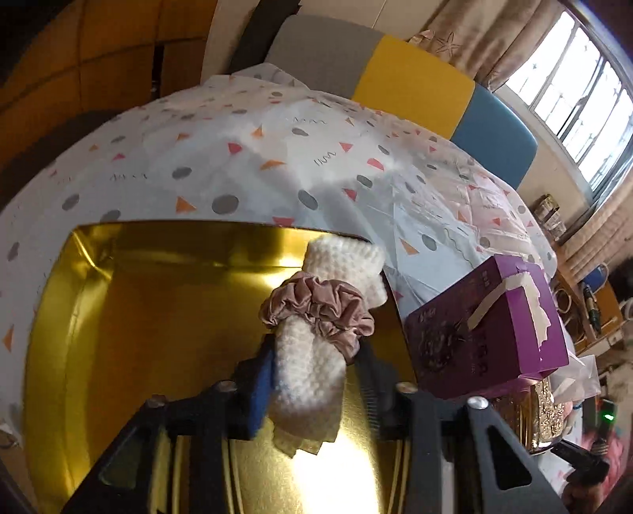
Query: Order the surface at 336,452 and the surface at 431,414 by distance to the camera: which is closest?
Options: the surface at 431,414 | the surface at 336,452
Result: the surface at 431,414
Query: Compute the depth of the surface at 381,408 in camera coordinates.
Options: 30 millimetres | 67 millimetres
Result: 67 millimetres
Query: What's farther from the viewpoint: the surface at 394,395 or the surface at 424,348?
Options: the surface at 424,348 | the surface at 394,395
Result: the surface at 424,348
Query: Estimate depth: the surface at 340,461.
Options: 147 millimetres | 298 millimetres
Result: 147 millimetres
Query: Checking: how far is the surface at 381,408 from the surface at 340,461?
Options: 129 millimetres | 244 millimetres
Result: 129 millimetres
